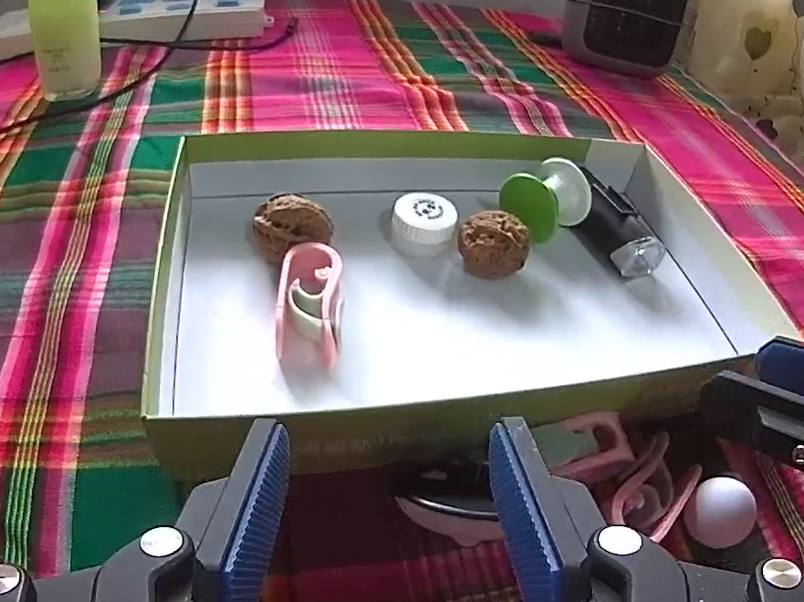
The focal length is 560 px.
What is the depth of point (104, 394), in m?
0.173
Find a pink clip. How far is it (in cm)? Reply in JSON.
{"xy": [308, 300], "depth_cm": 19.7}
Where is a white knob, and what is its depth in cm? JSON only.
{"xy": [719, 510], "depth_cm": 14.8}
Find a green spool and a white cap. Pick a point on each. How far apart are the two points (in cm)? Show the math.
Green spool: pixel (541, 195), depth ≈ 23.8 cm
White cap: pixel (425, 221), depth ≈ 22.9 cm
Offset in the image plane ≈ 5.4 cm
Depth offset = 23.8 - 22.9 = 0.9 cm
Distance = √(offset in the image plane² + depth offset²) = √(5.4² + 0.9²) = 5.5 cm
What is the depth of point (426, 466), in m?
0.161
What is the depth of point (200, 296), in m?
0.209
